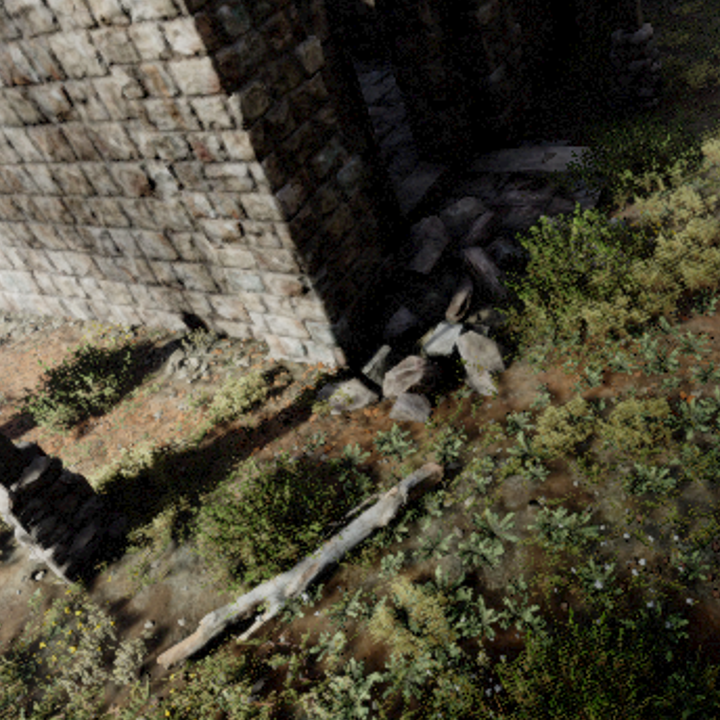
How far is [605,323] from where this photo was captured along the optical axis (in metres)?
6.43

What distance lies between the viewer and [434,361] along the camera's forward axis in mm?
7294

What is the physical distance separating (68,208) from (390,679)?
7116mm

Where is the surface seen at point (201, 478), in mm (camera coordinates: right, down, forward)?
(-1593, 1196, 7475)

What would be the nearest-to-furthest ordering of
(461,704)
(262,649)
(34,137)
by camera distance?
(461,704), (262,649), (34,137)

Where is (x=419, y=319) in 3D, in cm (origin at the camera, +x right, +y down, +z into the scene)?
(72, -49, 759)

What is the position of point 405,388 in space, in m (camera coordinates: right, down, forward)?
(0.50, 0.26, 6.84)

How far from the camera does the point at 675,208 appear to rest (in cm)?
770

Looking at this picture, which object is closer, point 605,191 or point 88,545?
point 88,545

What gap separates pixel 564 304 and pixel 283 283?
305cm

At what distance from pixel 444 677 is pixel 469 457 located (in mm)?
1909

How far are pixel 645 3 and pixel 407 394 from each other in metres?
13.2

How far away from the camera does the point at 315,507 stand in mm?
6610

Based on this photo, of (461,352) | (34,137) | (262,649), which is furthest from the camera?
(34,137)

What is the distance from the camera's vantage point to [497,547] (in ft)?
18.0

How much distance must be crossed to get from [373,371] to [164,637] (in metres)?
3.05

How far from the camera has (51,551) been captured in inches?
268

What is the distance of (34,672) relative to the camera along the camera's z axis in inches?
259

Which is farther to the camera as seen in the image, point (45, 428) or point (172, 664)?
point (45, 428)

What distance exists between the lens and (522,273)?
7719mm

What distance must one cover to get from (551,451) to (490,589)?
4.40 feet

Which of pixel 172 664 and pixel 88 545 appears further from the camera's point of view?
pixel 88 545

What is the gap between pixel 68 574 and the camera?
22.9ft
